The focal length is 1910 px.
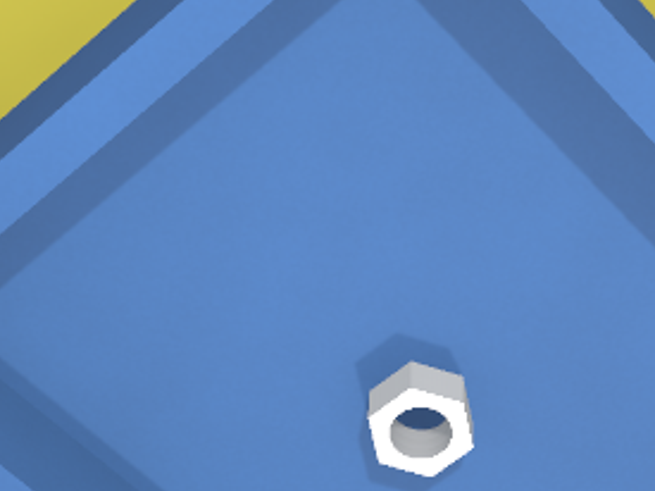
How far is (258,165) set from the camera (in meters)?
0.246

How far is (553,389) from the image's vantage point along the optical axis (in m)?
0.260

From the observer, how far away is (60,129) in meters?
0.228

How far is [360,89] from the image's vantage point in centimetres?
24.0

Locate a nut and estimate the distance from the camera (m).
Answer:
[420,444], 0.262 m

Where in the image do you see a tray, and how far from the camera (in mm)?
(370, 251), 251 mm
